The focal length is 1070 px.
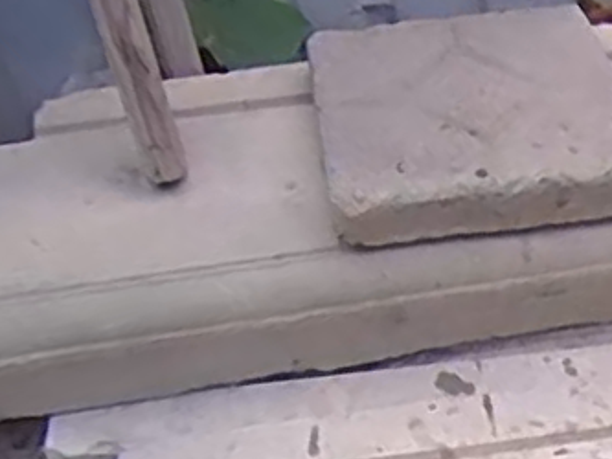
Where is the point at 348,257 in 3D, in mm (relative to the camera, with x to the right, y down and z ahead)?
(31, 21, 787)

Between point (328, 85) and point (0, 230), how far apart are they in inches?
10.76

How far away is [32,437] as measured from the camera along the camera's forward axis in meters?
0.840

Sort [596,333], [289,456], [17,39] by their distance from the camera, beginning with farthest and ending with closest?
1. [17,39]
2. [596,333]
3. [289,456]

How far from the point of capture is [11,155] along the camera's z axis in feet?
2.940

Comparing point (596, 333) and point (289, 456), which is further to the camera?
point (596, 333)

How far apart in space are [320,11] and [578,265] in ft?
1.453

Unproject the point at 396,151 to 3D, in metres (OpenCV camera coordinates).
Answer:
(0.067, -0.058, 0.788)

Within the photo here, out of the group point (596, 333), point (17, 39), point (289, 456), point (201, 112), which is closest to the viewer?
point (289, 456)

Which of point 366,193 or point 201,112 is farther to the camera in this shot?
point 201,112

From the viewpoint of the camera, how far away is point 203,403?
2.667 feet

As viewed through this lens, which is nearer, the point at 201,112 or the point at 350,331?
the point at 350,331

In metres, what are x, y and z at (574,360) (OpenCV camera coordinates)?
(0.207, 0.102, 0.812)

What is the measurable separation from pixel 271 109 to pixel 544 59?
240 mm

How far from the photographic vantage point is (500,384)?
791 millimetres

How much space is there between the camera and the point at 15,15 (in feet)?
3.400

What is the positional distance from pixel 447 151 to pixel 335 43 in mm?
169

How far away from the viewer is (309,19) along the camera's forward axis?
3.633ft

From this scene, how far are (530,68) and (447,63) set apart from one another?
2.91 inches

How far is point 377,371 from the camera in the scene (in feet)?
2.713

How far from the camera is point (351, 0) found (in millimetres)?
1098

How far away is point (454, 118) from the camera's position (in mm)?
820

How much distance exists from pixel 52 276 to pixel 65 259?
0.018m
